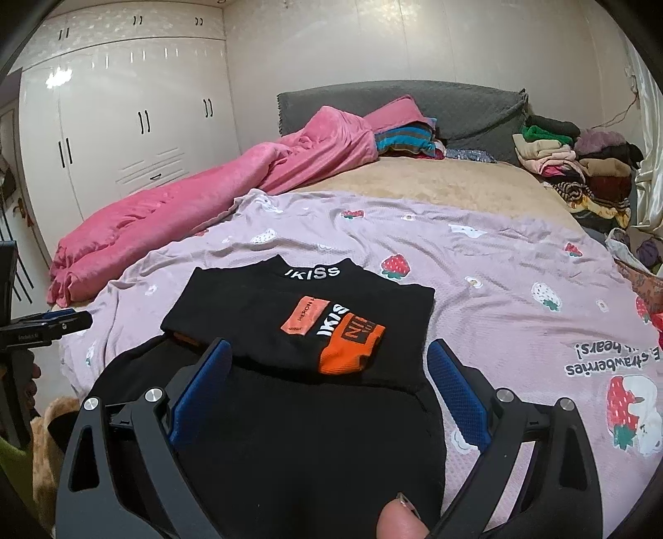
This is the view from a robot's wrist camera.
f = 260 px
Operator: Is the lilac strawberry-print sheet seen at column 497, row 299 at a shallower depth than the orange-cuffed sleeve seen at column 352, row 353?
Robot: no
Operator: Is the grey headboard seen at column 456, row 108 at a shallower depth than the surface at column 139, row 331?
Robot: no
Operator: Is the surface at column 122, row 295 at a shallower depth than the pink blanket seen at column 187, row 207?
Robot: yes
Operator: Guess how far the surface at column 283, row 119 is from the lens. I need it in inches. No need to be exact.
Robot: Looks like 81 in.
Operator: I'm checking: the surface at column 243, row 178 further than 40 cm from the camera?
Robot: yes
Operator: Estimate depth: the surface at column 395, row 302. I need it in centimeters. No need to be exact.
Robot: About 34 cm from the camera.
